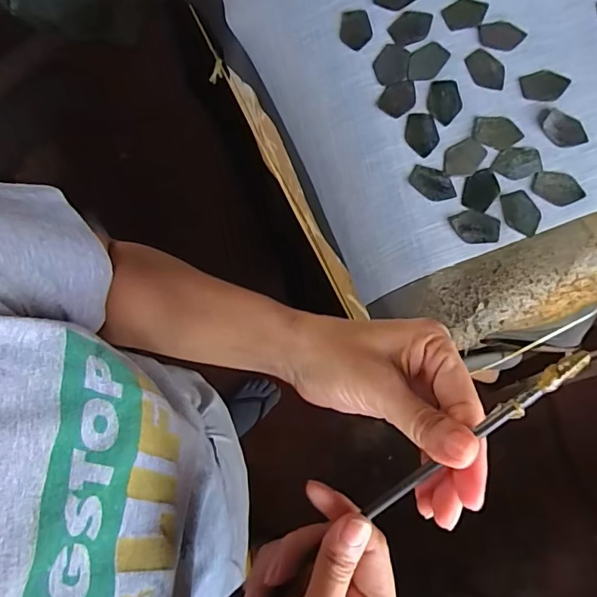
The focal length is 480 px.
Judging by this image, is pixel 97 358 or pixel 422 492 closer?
pixel 422 492

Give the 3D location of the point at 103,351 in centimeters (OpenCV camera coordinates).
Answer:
(-11.4, 3.1, 28.3)

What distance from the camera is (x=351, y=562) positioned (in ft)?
0.78

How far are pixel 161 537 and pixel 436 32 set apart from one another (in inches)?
23.99

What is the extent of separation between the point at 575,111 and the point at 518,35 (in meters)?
0.12

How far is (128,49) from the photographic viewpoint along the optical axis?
184.7 cm

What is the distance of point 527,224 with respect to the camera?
542mm

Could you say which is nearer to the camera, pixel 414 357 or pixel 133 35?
pixel 414 357

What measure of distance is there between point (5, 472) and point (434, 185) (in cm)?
49.3

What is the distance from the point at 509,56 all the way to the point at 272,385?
97.9 centimetres

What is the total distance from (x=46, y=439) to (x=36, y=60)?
64.72 inches

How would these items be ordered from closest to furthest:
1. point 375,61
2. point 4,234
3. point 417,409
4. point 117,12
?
point 417,409 → point 4,234 → point 375,61 → point 117,12

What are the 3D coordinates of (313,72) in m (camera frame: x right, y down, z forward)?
(0.019, -0.288, 0.617)

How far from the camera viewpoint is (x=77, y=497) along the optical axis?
9.45 inches

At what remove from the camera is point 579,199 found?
54.3 centimetres

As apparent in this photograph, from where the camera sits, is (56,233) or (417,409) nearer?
(417,409)

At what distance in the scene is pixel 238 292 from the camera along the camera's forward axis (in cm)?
32.2

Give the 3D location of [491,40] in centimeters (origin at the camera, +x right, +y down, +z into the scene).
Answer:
(23.2, -31.1, 58.1)

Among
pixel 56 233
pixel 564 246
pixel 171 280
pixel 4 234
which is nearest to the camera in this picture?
pixel 4 234

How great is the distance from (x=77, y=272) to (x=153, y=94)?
1.88 m

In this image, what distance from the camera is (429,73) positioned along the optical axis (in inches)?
22.86

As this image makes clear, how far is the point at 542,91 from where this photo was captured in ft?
1.86

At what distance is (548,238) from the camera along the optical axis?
53.6 centimetres
